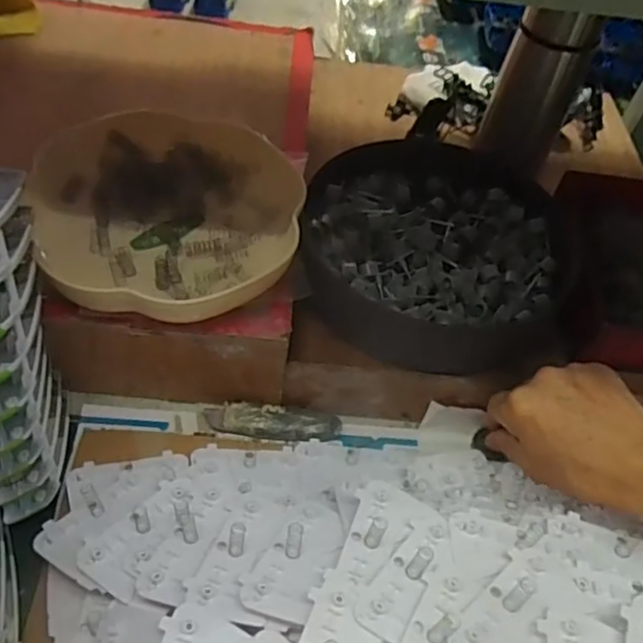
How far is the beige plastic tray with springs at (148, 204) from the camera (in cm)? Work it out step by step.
Endpoints: (26, 195), (305, 195)
Actual span: about 20.8 cm
Span in the image = 305 - 26 = 279 px
Focal length: about 630 px
Depth = focal length * actual span / span in the image = 630 * 20.8 / 279 = 47.0 cm
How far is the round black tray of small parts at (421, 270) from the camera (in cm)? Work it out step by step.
Endpoints: (301, 261), (576, 261)
Actual span: about 22.8 cm
Span in the image = 576 - 301 = 275 px
Depth = focal length * actual span / span in the image = 630 * 22.8 / 275 = 52.2 cm
